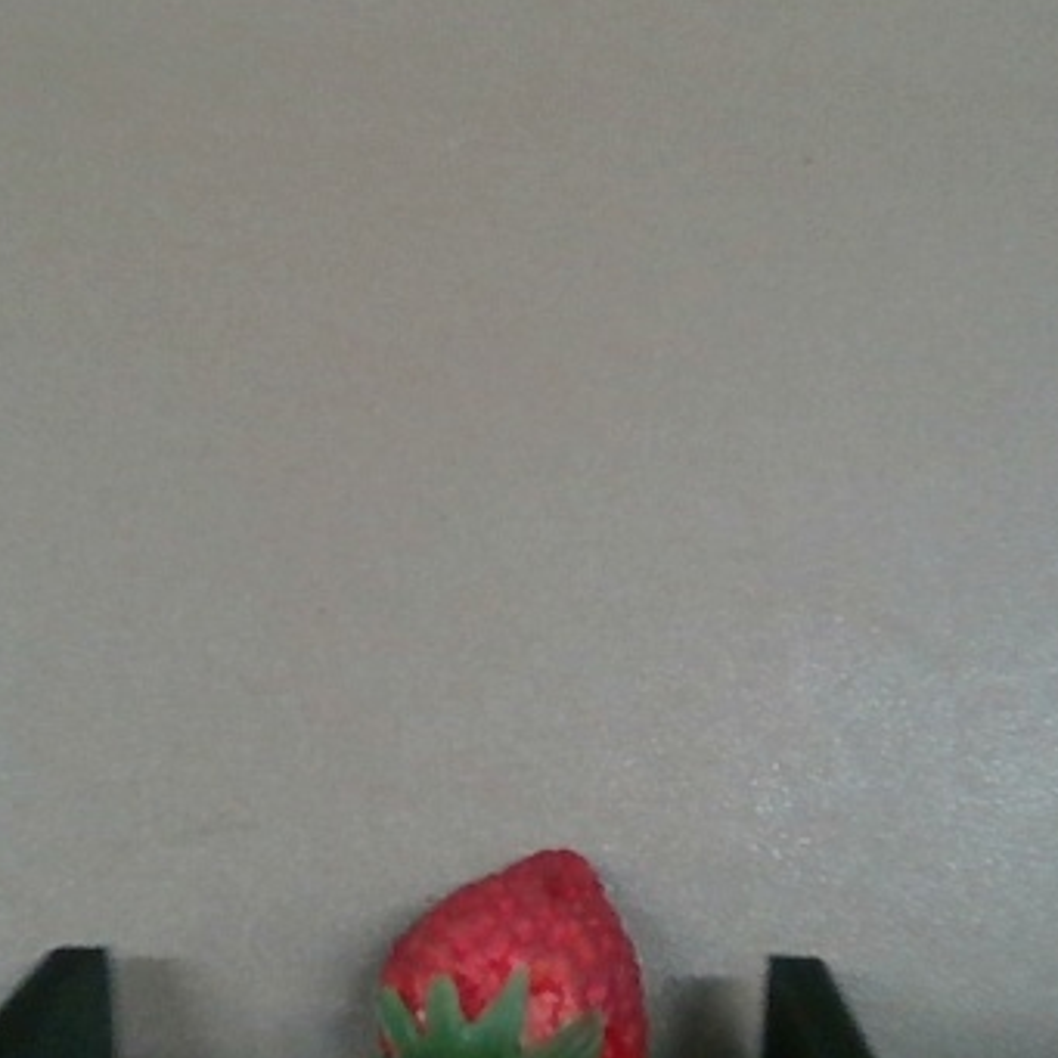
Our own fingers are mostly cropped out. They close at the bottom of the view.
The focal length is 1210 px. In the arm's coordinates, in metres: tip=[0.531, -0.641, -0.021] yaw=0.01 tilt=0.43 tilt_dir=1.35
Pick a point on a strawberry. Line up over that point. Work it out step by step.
Strawberry: pixel (513, 1009)
Where the gripper would land: (443, 1032)
Gap right in the picture ≈ 0.006 m
Gap up in the picture ≈ 0.004 m
Picture right, in the arm's axes = (cos(yaw), sin(yaw)) = (cos(0.01), sin(0.01)) = (1.000, 0.010)
Picture up, in the arm's axes = (-sin(yaw), cos(yaw)) = (-0.010, 1.000)
Move = gap right · picture right + gap up · picture up = 0.006 · (1.000, 0.010) + 0.004 · (-0.010, 1.000) = (0.006, 0.004) m
Target = tip + move = (0.531, -0.641) + (0.006, 0.004) = (0.537, -0.637) m
Distance to move = √(0.006² + 0.004²) = 0.007 m
Lined up already (within 0.02 m)? 0.007 < 0.02, so yes
